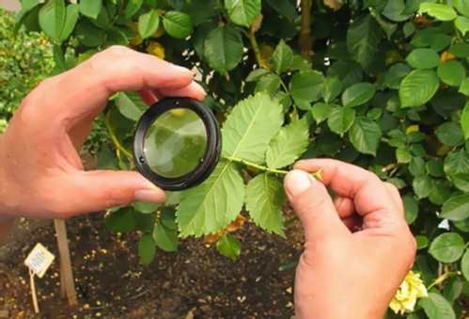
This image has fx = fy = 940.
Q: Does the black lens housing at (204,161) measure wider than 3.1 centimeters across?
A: Yes.
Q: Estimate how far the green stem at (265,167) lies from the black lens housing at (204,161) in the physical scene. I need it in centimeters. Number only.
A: 6.9
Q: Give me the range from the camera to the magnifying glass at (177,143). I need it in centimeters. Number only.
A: 57.1
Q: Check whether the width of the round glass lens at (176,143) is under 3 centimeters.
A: No.
